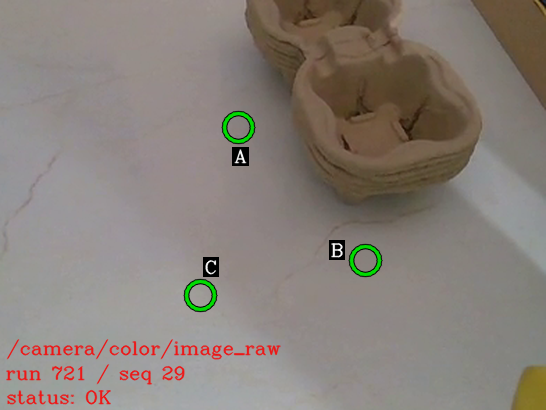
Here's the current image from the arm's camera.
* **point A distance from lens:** 41.5 cm
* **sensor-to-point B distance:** 35.6 cm
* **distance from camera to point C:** 33.6 cm
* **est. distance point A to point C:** 14.1 cm
